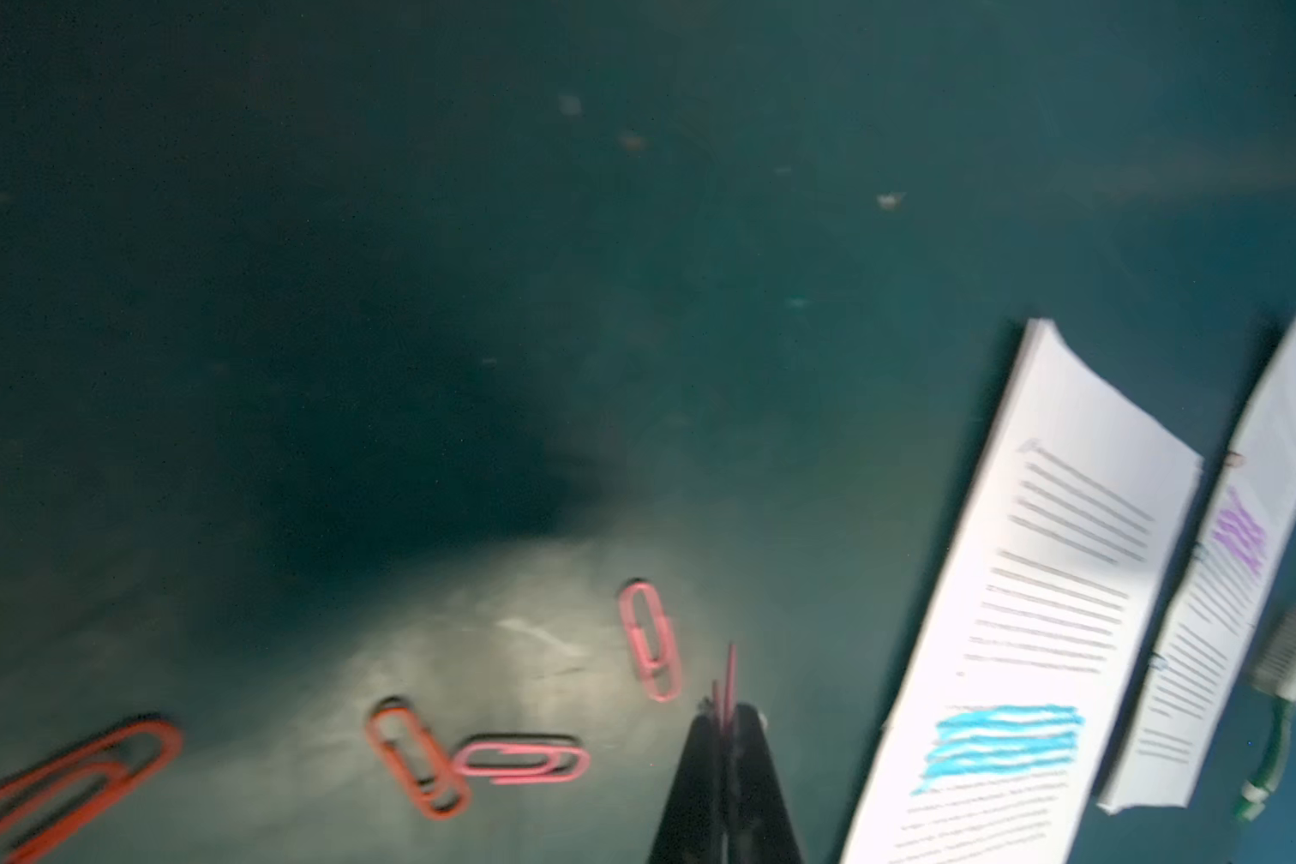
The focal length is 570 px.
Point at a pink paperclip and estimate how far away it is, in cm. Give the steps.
Location: (556, 769)
Opposite edges: (452, 761), (588, 765)
Apparent size = √((588 − 452)² + (765 − 761)²) = 136 px
Actual size ≈ 2.9 cm
Depth = focal length × actual size / apparent size = 570 × 2.9 / 136 = 12.2 cm
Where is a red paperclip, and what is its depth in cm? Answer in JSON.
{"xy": [664, 662], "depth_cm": 13.6}
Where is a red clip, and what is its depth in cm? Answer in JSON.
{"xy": [70, 769], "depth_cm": 8.1}
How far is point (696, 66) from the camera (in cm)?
11.1
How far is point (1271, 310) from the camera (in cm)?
32.9
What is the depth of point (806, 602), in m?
0.159
